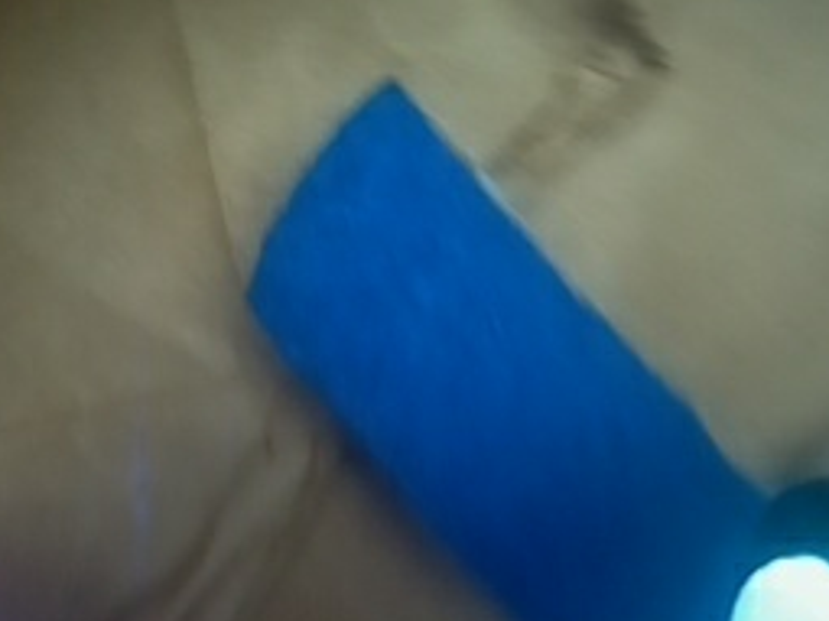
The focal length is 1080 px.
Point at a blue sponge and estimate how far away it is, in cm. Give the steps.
Location: (525, 434)
Edge pixels: (411, 512), (612, 332)
Apparent size = sqrt((612 - 411)^2 + (512 - 332)^2) = 270 px
Real size: about 2.6 cm
Depth = focal length * real size / apparent size = 1080 * 2.6 / 270 = 10.4 cm
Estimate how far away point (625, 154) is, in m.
0.128
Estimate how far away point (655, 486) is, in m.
0.104
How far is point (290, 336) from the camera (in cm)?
10.5
